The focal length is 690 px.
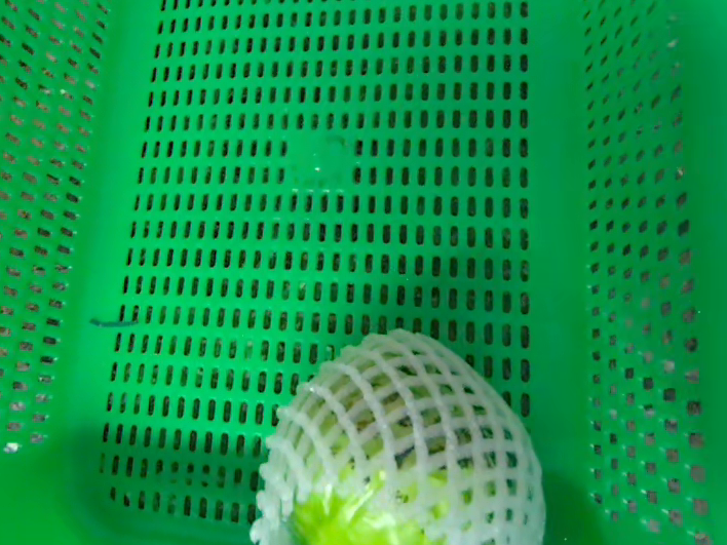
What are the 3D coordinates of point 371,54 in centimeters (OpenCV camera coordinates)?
(0.2, -8.9, 29.9)

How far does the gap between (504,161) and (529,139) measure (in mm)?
13

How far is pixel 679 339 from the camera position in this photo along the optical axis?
0.194 m

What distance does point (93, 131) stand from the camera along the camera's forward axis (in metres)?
0.295

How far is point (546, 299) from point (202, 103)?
0.167m

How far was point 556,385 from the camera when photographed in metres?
0.262

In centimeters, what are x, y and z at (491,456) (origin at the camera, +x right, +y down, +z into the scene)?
(3.4, 4.7, 20.2)

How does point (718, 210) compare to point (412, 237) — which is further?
point (412, 237)

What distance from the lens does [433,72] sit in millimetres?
294

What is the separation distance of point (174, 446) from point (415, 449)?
12.8cm

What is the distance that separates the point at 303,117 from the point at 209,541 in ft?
0.543

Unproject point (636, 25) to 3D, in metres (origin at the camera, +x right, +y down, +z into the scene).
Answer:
(0.085, -0.075, 0.230)

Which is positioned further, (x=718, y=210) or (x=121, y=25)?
(x=121, y=25)

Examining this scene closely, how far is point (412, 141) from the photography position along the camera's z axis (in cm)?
28.9

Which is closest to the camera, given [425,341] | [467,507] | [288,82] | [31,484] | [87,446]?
[467,507]

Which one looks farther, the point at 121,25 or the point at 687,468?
the point at 121,25

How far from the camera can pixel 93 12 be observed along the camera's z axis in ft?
0.972

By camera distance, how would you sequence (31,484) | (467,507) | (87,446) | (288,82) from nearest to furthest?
(467,507) < (31,484) < (87,446) < (288,82)

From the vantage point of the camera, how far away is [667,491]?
0.195 m

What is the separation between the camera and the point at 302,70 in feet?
1.000

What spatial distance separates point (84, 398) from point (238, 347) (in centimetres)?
7.0

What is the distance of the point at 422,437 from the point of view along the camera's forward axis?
0.189 meters

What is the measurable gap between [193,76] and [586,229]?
181mm
